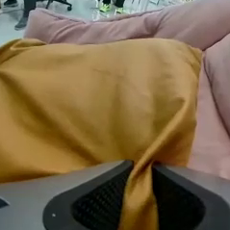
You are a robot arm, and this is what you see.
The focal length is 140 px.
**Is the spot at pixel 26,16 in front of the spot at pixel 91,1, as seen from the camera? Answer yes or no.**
yes

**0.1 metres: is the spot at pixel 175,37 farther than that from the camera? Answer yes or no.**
yes

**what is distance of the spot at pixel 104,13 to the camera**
2.07 metres

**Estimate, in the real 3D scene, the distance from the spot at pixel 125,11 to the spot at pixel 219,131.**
3.03 metres

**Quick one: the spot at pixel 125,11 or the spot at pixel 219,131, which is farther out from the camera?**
the spot at pixel 125,11

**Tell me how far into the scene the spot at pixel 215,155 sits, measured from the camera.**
0.18 metres

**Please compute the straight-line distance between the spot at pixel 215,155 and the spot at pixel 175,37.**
0.28 metres

